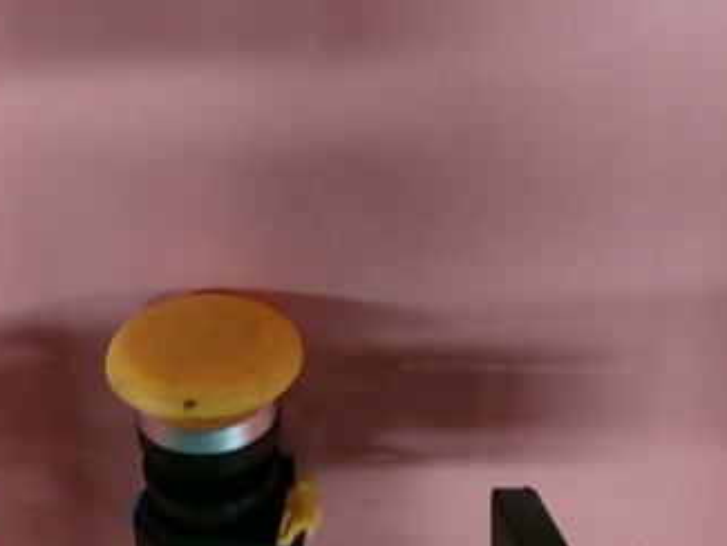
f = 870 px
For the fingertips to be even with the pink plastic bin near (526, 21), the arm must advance 1.1 cm.
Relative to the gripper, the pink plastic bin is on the right.
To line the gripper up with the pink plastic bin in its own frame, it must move 9.3 cm up.
